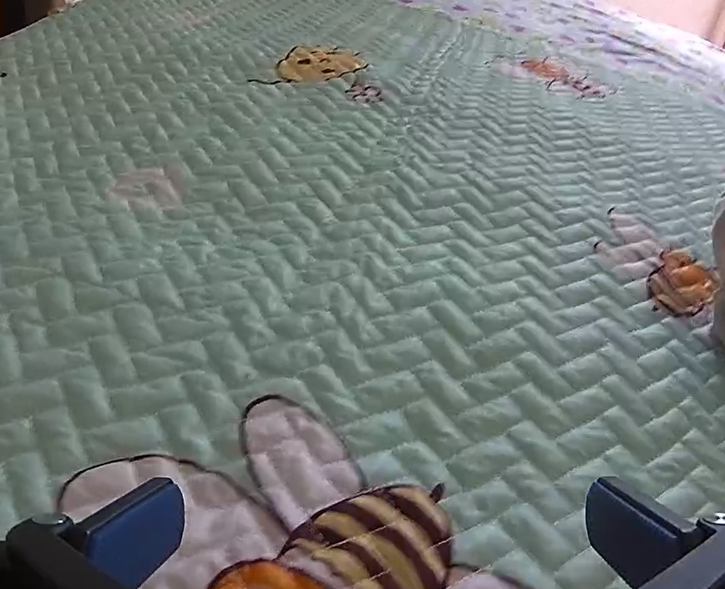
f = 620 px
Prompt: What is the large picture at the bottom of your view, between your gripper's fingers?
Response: It is a cartoon bee printed on the quilted fabric.

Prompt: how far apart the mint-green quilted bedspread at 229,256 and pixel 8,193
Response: Close to 5.6 in.

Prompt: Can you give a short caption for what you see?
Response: A gripper hovers over a pale green quilted cover decorated with cartoon bees and other small figures.

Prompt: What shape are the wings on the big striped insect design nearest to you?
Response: They are rounded, elongated ovals, like petals.

